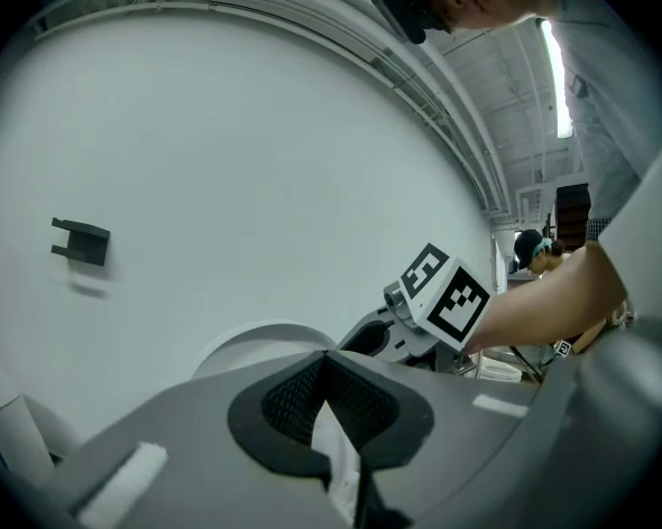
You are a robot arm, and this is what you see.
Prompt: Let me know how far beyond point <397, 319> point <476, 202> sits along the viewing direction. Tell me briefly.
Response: Depth-wise, point <476, 202> exceeds point <397, 319> by 1695 millimetres.

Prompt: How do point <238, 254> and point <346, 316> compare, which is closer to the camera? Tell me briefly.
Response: The nearer to the camera, of point <238, 254> and point <346, 316>, is point <238, 254>.

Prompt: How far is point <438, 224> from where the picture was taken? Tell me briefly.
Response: Point <438, 224> lies at roughly 1090 millimetres from the camera.

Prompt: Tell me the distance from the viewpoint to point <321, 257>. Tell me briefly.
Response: The distance between the lens and point <321, 257> is 543 millimetres.

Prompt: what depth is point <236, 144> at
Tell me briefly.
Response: The estimated depth of point <236, 144> from the camera is 396 millimetres.

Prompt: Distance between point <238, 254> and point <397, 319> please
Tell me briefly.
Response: Going straight from point <238, 254> to point <397, 319> covers 390 millimetres.

